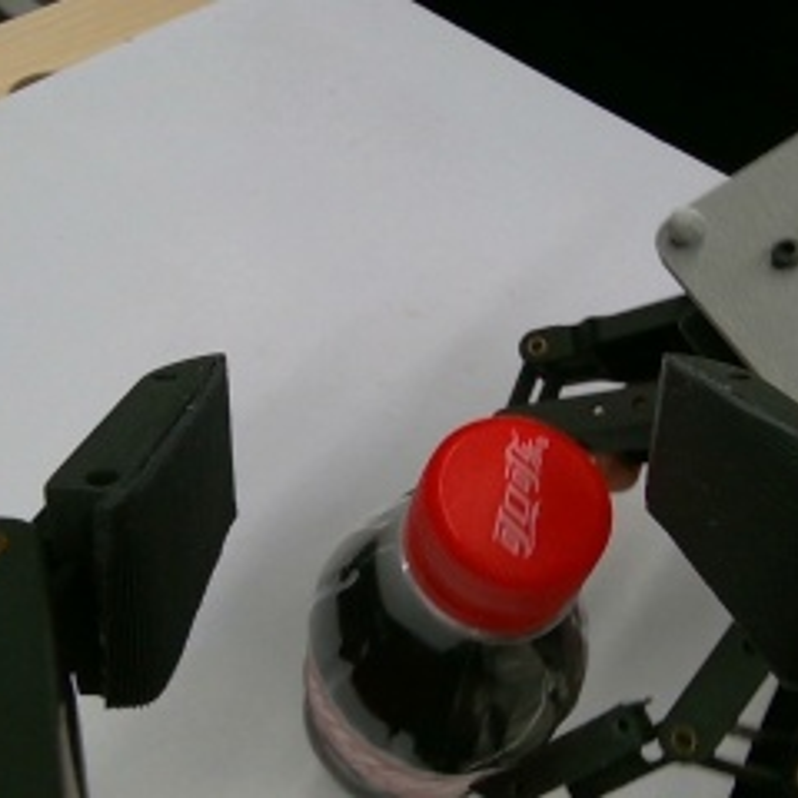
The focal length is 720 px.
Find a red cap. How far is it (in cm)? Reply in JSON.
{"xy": [510, 507], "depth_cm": 12.0}
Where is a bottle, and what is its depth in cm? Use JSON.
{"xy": [447, 643], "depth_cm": 13.5}
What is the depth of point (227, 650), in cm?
26.7
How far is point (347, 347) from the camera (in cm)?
34.8
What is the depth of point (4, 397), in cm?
30.7
